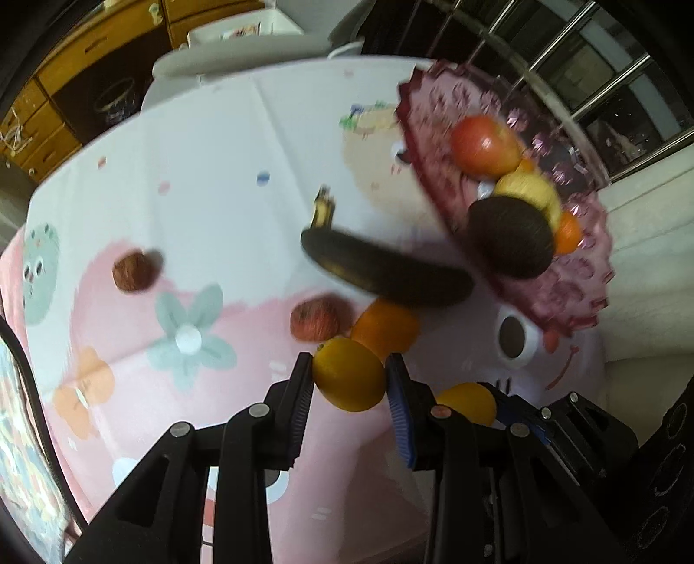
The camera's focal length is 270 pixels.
Which sits in front relative to the camera, point 213,462 or point 477,179? Return JSON.
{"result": "point 213,462"}
Which sits in front relative to the camera, point 339,269 or point 427,106? Return JSON.
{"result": "point 339,269"}
Which sits in front relative to the camera, point 206,386 or point 169,437? Return JSON.
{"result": "point 169,437"}
I'd like the distance from the camera to point 335,428. Measure in cm. A rough figure will do. Return JSON.
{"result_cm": 17}
Calculate the distance from point 213,462 to point 339,269. Measure in cm. A rough figure will do. Return JSON.
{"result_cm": 12}
